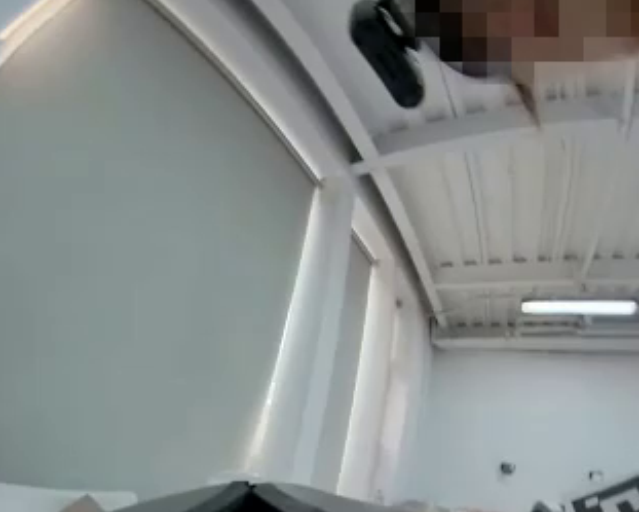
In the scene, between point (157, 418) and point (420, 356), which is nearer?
point (157, 418)

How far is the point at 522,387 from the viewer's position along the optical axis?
127.16 inches

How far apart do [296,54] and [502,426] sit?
3951mm

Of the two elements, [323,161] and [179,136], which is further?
[323,161]

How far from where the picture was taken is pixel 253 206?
1466 mm

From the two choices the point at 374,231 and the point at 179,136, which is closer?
the point at 179,136

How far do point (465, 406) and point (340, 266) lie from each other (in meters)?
2.810

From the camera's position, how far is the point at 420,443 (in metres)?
3.277

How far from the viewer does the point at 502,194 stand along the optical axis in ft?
7.855

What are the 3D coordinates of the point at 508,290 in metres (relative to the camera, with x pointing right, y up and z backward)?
(2.035, -0.288, -3.227)

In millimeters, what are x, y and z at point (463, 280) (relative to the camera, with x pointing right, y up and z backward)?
(1459, -203, -3144)

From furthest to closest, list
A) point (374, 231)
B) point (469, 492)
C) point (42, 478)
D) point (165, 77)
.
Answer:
point (469, 492) > point (374, 231) > point (165, 77) > point (42, 478)

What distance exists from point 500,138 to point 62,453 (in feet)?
8.059

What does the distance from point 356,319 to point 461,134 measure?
139.7 cm

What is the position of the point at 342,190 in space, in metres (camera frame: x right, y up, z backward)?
(0.144, 0.410, -2.007)

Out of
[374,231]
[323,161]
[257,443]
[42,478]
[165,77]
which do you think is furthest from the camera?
[374,231]

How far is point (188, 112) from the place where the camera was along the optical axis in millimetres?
1190

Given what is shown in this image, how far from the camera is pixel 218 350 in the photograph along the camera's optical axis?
3.680 feet

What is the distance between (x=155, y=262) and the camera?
93.7cm

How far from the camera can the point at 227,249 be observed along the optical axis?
4.127ft

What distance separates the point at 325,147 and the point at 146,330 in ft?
4.768

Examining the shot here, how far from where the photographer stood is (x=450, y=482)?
291.4 cm

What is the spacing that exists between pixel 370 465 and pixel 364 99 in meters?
2.459
